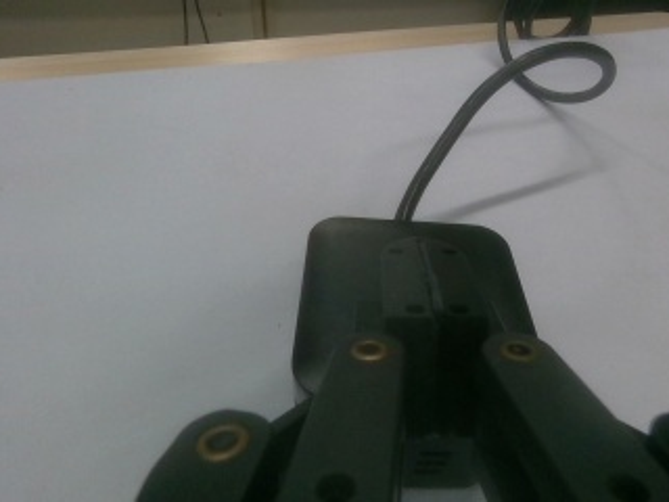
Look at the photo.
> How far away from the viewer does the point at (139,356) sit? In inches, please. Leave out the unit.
6.5
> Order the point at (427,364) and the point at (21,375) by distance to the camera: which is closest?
point at (427,364)
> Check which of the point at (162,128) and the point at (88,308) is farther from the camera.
point at (162,128)
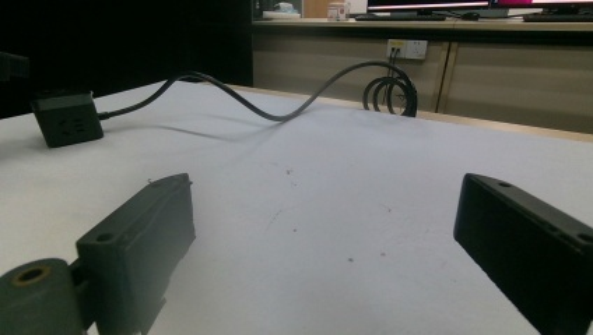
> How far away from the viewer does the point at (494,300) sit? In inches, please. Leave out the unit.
6.3
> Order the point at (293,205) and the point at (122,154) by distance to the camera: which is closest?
point at (293,205)
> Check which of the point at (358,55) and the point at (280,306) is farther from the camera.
point at (358,55)
